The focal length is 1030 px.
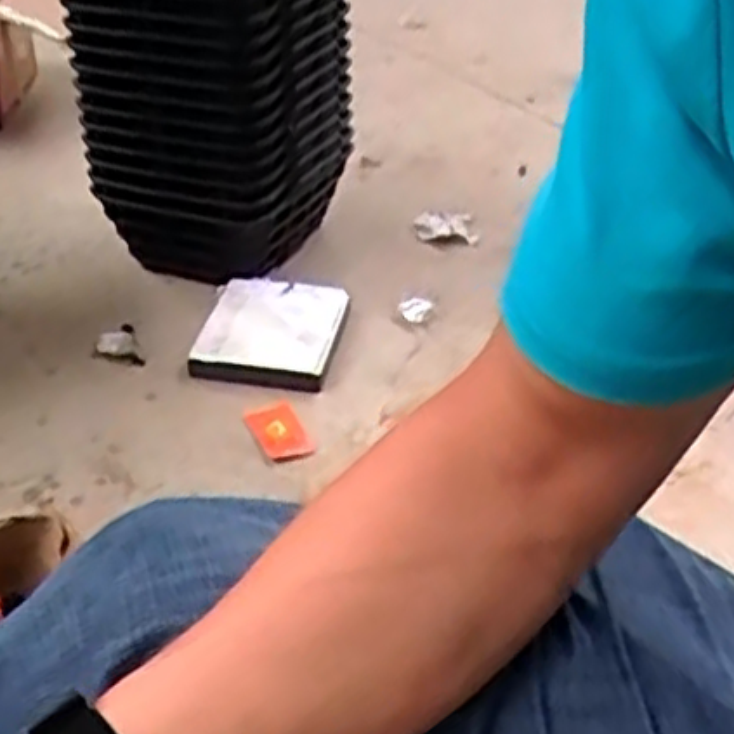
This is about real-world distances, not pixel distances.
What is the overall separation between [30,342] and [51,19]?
1043 mm

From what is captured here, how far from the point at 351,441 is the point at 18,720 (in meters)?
0.666

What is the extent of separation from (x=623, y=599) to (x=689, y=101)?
232 mm

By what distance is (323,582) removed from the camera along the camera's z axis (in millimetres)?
362

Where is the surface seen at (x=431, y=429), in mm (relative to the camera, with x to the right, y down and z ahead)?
(24, 24, 393)

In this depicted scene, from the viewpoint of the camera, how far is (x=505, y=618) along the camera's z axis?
0.380 metres

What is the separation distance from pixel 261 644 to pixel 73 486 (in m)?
0.687

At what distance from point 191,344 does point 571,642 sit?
83.8cm

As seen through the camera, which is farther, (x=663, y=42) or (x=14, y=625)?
(x=14, y=625)

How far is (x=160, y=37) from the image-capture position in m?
1.250

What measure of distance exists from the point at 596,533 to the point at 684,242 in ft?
0.440

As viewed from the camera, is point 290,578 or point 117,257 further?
point 117,257

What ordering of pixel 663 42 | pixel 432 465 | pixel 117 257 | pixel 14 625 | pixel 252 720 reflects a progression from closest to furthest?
pixel 663 42
pixel 252 720
pixel 432 465
pixel 14 625
pixel 117 257

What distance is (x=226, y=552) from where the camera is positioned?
1.452 ft

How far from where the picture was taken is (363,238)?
4.926 ft

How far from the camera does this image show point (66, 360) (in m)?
1.182

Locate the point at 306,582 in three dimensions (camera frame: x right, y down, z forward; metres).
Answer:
(-0.022, 0.077, 0.366)

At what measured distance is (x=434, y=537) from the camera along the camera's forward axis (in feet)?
1.208

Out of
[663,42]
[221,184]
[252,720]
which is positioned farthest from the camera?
[221,184]

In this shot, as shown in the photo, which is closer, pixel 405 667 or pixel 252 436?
pixel 405 667

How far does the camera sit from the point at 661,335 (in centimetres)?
32.0

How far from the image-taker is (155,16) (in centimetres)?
124.6

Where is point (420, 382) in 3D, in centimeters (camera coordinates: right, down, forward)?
(6.1, 1.9, 120.9)
